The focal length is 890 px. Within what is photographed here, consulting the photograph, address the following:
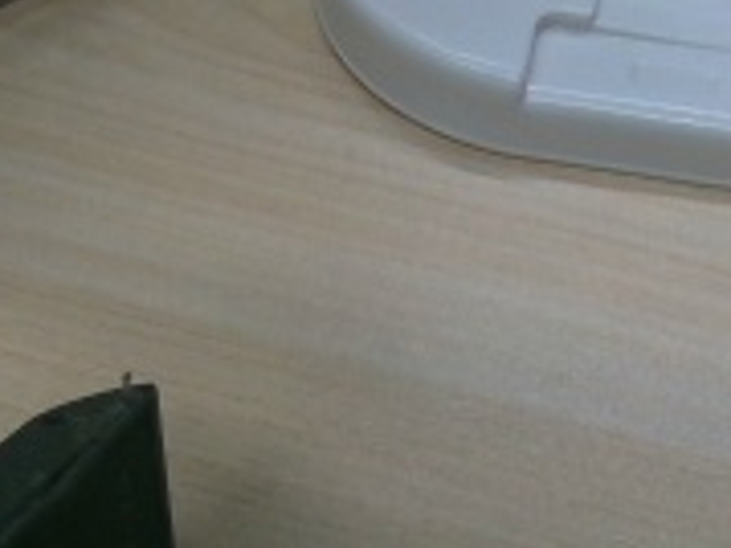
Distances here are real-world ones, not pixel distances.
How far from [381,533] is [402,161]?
54 millimetres

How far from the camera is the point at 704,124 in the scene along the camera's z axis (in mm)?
114

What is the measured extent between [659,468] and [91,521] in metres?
0.06

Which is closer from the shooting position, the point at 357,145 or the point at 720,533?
the point at 720,533

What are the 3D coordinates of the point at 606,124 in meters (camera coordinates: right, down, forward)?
(0.032, -0.020, 0.117)

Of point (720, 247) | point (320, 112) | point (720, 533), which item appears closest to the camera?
point (720, 533)

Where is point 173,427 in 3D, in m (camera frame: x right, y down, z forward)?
(-0.023, 0.019, 0.110)

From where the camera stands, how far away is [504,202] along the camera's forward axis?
12.3 cm

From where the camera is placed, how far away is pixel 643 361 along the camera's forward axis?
107mm

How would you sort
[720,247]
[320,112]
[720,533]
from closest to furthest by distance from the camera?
[720,533]
[720,247]
[320,112]

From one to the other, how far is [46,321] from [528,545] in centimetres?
6.9

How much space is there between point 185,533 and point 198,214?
4.6 cm

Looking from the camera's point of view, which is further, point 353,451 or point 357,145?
point 357,145

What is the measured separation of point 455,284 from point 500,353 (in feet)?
0.04

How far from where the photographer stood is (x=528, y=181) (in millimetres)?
124

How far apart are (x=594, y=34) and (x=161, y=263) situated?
2.63 inches

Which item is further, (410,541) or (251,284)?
(251,284)

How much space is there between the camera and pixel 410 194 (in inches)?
4.94

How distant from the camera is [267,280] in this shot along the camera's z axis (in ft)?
0.40

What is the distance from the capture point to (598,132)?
11.9 centimetres

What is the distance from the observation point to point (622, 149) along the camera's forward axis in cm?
11.9

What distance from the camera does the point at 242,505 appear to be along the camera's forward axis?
104mm

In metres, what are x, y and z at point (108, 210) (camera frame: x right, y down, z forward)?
(-0.035, -0.008, 0.130)
